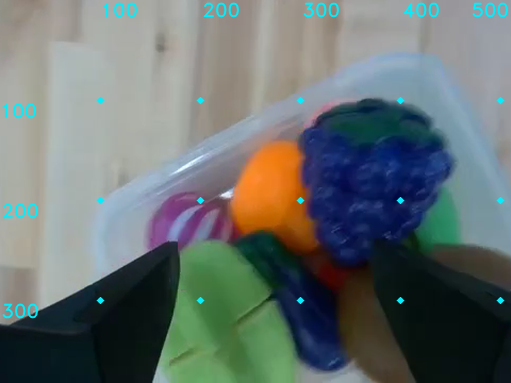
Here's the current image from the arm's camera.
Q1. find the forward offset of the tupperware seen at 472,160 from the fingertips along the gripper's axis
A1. I'd say 8.2 centimeters.

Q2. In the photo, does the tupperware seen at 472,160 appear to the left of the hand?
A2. no

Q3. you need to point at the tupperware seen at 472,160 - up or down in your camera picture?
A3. Go up.

